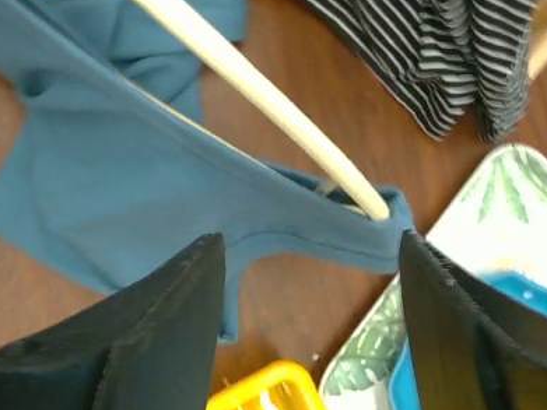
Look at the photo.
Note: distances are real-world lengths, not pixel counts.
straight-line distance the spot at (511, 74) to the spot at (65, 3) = 32.9 centimeters
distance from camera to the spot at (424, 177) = 47.1 centimeters
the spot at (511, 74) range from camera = 37.7 centimeters
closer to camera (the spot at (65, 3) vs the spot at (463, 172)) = the spot at (65, 3)
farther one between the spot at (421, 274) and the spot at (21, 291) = the spot at (21, 291)
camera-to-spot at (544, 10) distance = 45.8 centimeters
